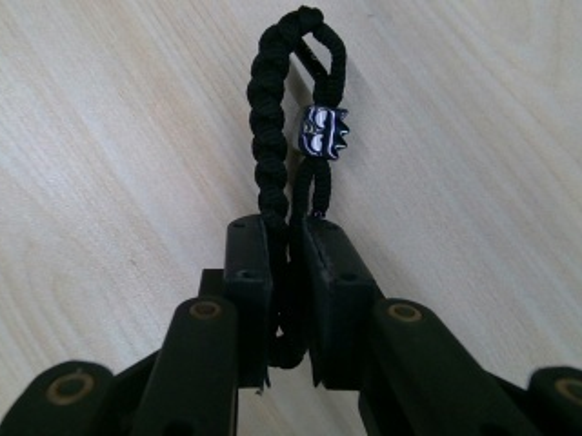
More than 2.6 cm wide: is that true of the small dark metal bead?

no

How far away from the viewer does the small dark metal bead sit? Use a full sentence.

The distance from the camera to the small dark metal bead is 8.9 cm.

